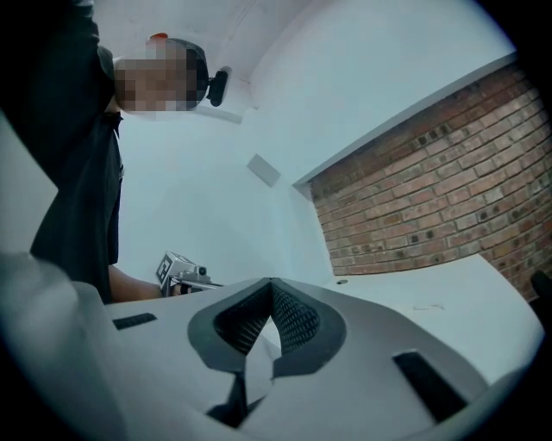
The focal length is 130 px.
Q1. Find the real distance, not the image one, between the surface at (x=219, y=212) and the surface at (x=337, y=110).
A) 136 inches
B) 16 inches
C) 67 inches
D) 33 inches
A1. D) 33 inches

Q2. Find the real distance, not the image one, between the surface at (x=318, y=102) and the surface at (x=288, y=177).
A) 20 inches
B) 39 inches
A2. A) 20 inches

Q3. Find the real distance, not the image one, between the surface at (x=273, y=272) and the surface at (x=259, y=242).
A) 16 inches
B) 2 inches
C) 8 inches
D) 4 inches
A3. C) 8 inches

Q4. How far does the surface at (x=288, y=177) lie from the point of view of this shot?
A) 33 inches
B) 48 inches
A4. A) 33 inches

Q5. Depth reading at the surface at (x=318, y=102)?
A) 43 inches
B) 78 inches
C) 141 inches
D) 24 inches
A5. D) 24 inches

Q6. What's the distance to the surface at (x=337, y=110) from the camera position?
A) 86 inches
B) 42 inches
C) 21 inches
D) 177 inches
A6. C) 21 inches

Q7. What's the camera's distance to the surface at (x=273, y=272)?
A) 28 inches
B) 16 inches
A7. A) 28 inches

